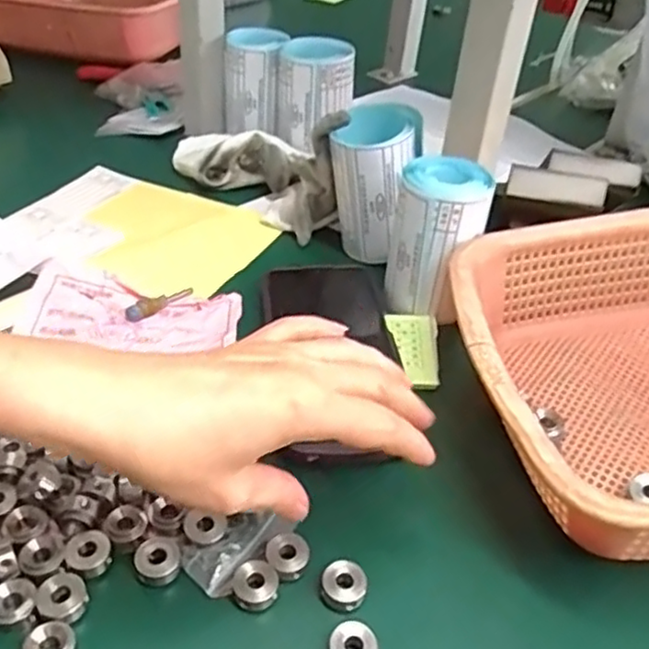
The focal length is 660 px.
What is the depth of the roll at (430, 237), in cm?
44.4
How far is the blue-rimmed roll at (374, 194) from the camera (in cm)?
48.4
